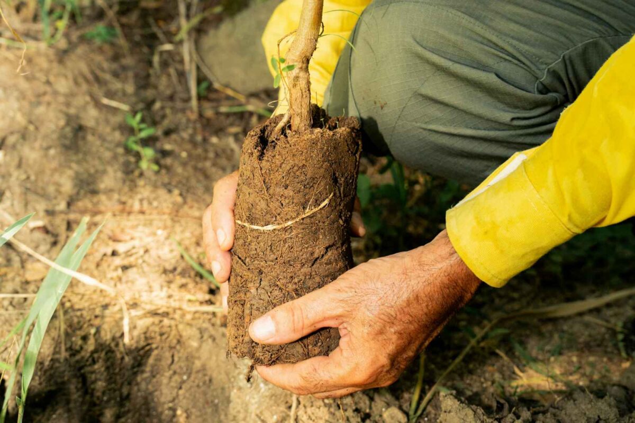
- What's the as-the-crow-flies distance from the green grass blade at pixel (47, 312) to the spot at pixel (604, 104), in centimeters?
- That's roughly 40.7 cm.
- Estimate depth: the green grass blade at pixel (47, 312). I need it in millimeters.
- It's roughly 594 mm from the lens.
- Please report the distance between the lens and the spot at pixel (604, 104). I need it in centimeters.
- About 54.6 cm from the camera.
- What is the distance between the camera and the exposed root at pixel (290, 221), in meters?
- 0.636 m.
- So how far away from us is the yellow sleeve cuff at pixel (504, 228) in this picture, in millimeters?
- It's 583 mm away.
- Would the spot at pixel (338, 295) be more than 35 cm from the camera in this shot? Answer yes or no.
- yes
